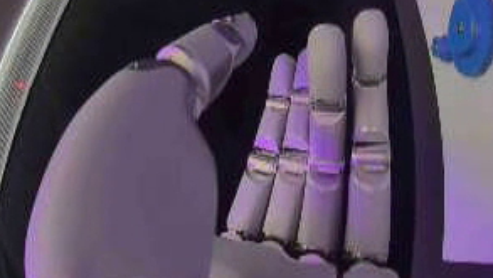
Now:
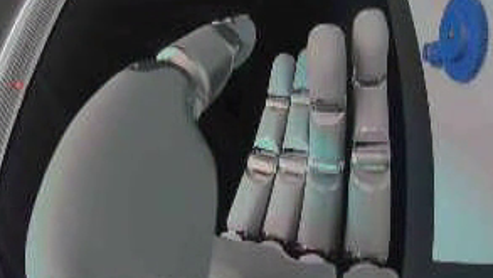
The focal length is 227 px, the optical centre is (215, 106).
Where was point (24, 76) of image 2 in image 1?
[27, 77]
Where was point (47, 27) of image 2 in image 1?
[49, 28]
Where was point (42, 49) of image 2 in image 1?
[44, 50]
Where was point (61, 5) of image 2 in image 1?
[63, 6]
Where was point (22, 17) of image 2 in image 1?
[24, 18]
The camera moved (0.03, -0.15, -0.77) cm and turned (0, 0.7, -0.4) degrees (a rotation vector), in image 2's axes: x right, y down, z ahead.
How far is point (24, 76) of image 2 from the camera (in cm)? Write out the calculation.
Same point in image 1: (27, 77)
Lens distortion: too large to triangulate
Depth by eye ≈ 111.8 cm
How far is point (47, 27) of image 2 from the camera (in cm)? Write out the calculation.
Same point in image 1: (49, 28)
Lens distortion: too large to triangulate
Depth by eye ≈ 123.9 cm
